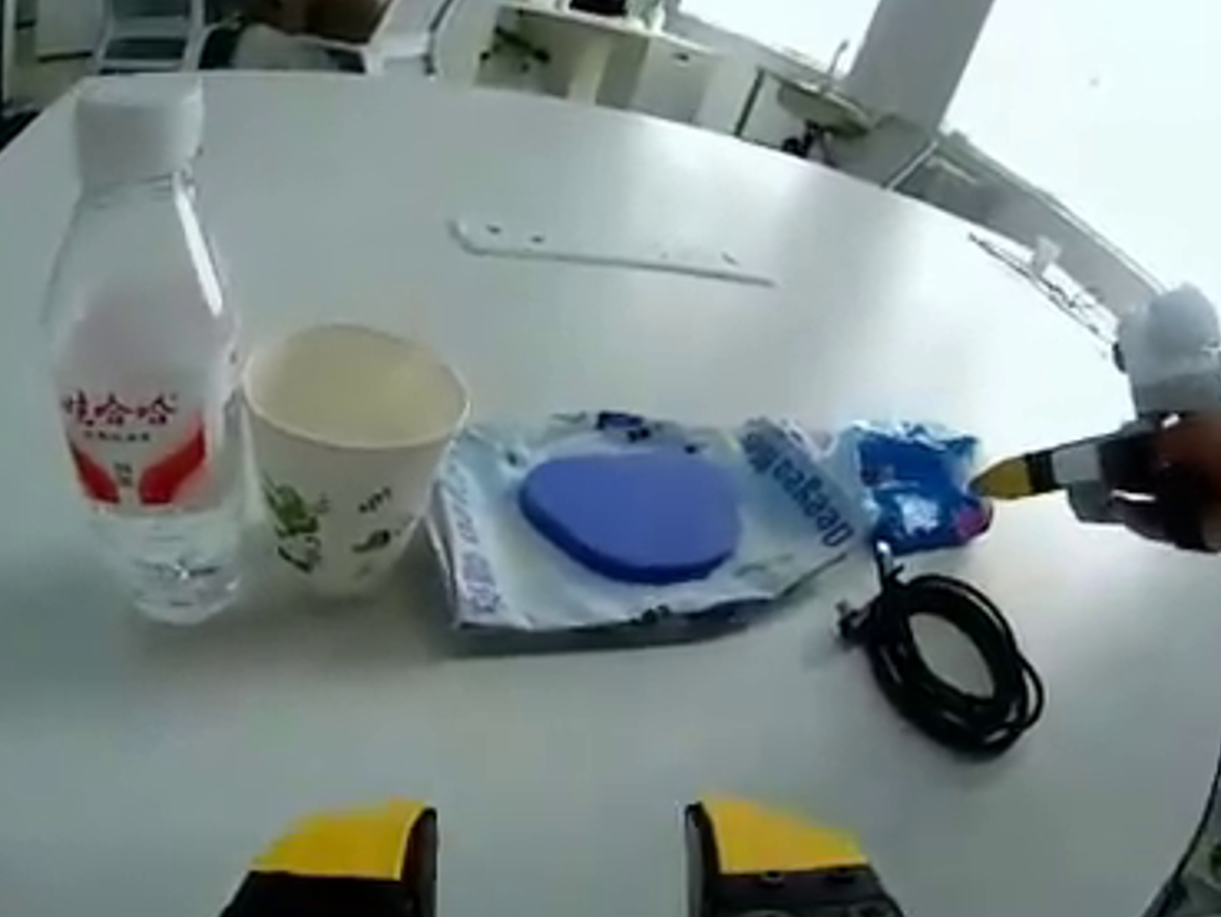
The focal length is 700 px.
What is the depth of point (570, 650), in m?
0.262
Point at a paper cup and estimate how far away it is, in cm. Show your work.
Location: (355, 408)
Edge pixels: (344, 326), (382, 578)
Apparent span = √((382 - 344)² + (578 - 326)²) = 255 px
Real span ≈ 9.0 cm
Distance = focal length · real span / apparent span = 700 · 9.0 / 255 = 24.7 cm
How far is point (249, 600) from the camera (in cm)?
23.7
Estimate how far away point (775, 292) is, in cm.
58.5
